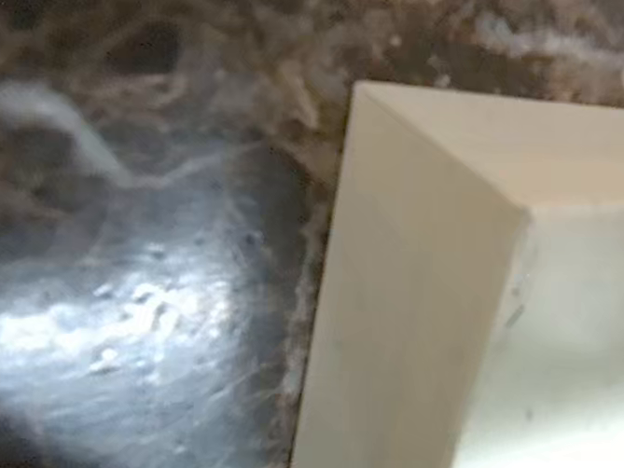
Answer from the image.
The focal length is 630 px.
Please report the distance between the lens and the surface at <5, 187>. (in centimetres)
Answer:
7.5 centimetres.
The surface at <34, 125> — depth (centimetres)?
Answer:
7.3 centimetres.
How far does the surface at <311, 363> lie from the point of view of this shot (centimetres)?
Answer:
10.1 centimetres.
